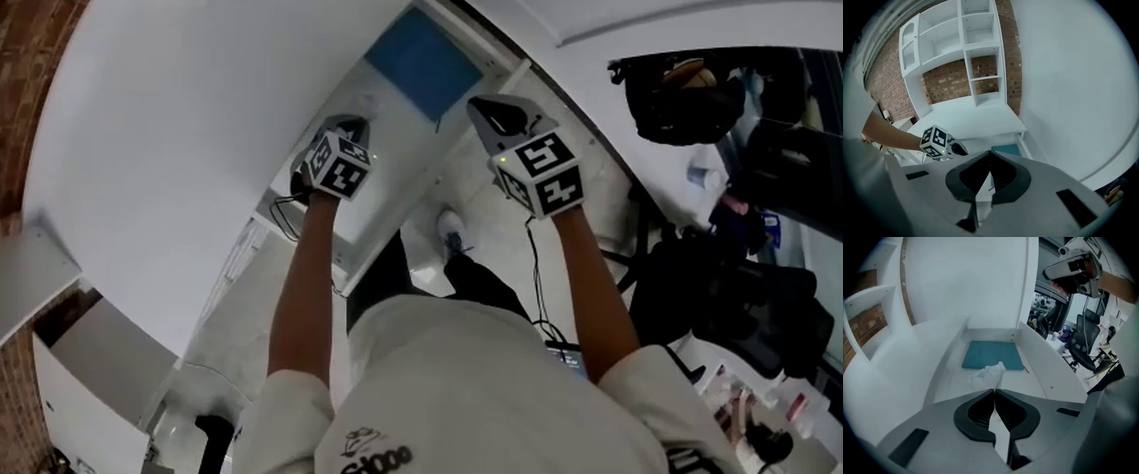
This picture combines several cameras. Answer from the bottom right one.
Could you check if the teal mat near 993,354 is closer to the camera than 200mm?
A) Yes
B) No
B)
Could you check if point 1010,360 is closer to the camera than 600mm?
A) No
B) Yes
B)
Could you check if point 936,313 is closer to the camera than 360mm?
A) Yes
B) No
B)
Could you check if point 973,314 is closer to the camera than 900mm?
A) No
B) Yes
B)
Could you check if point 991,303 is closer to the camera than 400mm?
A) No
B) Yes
A)
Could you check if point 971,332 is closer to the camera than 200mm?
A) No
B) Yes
A)
